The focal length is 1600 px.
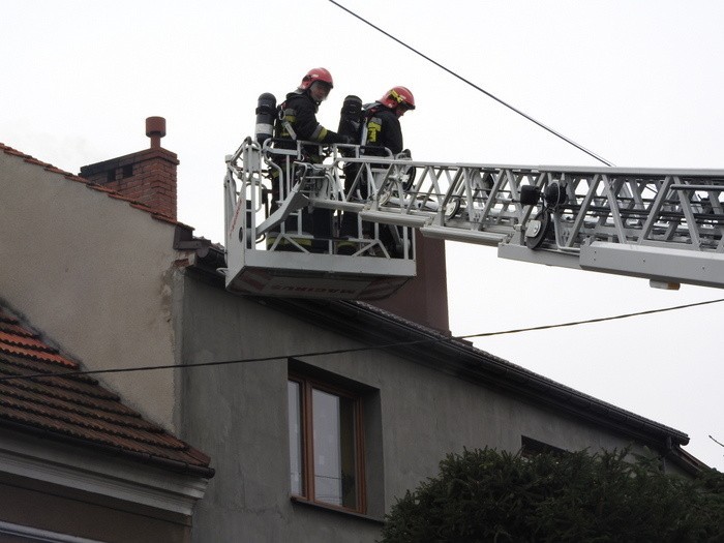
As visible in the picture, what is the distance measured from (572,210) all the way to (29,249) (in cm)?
718

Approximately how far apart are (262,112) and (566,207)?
13.9ft

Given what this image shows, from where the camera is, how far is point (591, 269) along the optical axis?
12.4 metres

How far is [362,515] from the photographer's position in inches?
684

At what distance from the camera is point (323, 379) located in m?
17.9

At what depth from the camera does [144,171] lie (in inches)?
742

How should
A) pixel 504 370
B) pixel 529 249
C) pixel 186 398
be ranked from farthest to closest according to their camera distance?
1. pixel 504 370
2. pixel 186 398
3. pixel 529 249

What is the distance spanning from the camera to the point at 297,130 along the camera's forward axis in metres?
15.9

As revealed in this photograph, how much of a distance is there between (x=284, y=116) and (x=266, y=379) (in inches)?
109

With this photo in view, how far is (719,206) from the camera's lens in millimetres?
11445

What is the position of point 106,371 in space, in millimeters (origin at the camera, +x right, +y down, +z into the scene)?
(-2412, 945, 15039)

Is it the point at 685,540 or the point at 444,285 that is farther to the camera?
the point at 444,285

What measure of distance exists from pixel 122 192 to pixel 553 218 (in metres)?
7.47

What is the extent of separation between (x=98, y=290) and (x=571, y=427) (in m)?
7.76

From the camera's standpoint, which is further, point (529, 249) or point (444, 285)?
point (444, 285)

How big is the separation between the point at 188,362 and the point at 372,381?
10.0 feet

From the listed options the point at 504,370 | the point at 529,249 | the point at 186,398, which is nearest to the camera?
the point at 529,249

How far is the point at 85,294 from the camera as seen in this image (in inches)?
666

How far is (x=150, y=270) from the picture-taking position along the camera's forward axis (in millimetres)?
16359

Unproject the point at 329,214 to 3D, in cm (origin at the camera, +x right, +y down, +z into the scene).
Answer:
(-33, -57, 1609)

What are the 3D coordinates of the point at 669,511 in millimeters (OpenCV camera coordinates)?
(2811, 2192, 14586)

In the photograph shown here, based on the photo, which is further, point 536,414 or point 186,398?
point 536,414

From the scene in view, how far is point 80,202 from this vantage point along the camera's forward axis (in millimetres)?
17203
